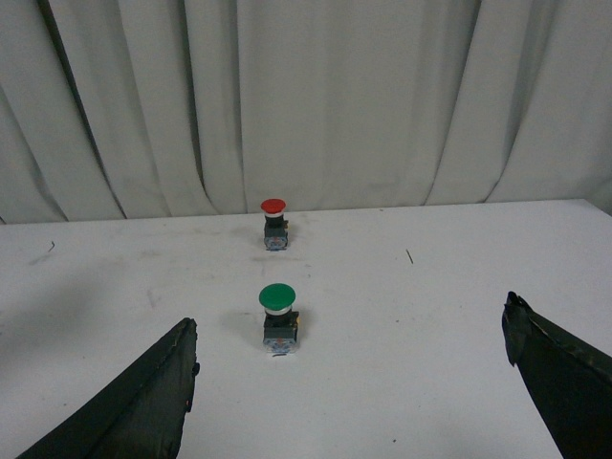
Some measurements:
**Question:** Could a parallel gripper set to 0.7 in close around the green button near (277, 296)?
Options: Yes | No
**Answer:** No

**Question:** What's the z-distance of the red-capped button near (271, 206) from the camera?
Options: 22.7 in | 11.2 in
**Answer:** 22.7 in

**Question:** How far is the green button near (277, 296) to the red-capped button near (271, 206)?
Options: 14.1 in | 23.8 in | 8.4 in
**Answer:** 8.4 in

